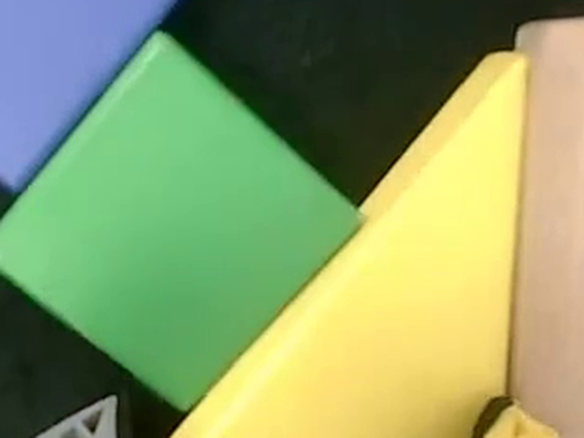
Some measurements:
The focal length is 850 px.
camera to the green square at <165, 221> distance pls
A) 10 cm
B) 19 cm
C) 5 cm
A) 10 cm
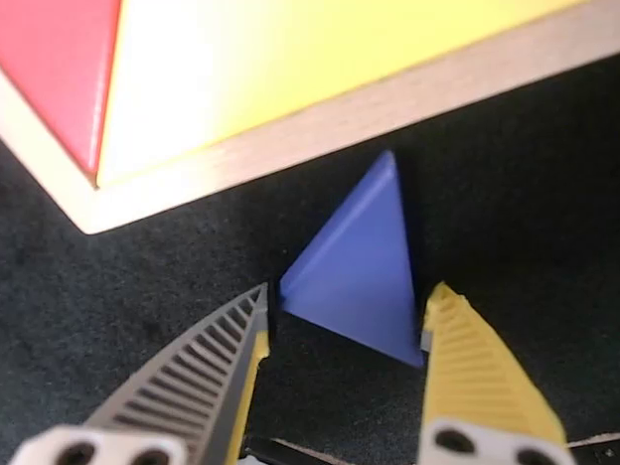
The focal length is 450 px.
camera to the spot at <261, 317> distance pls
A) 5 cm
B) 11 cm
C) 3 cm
B) 11 cm
